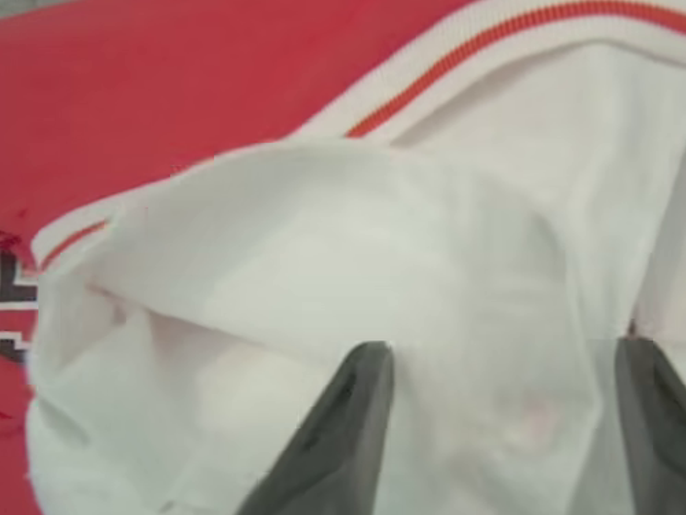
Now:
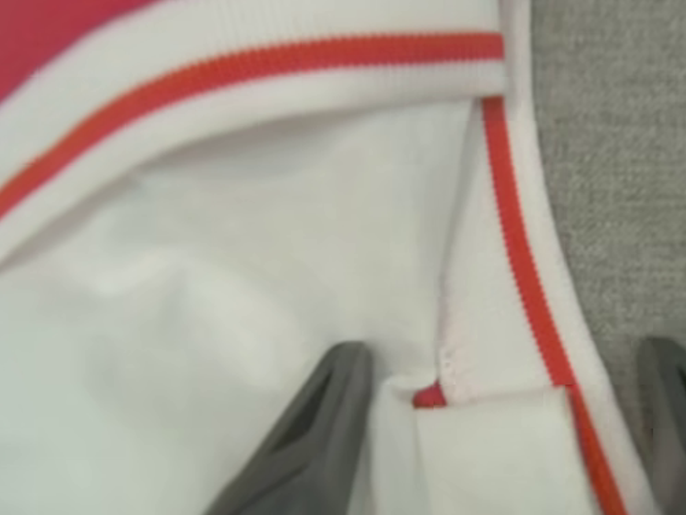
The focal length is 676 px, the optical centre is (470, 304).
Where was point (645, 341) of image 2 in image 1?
out of view
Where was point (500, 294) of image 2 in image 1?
out of view
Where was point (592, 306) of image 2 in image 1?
out of view
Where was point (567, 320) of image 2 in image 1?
out of view
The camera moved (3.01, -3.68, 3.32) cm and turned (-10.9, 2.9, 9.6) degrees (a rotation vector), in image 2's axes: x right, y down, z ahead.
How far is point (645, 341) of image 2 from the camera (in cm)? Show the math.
Same point in image 1: out of view, so can't triangulate
Depth ≈ 9.7 cm
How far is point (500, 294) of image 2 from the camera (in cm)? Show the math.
Same point in image 1: out of view, so can't triangulate
Depth ≈ 10.3 cm
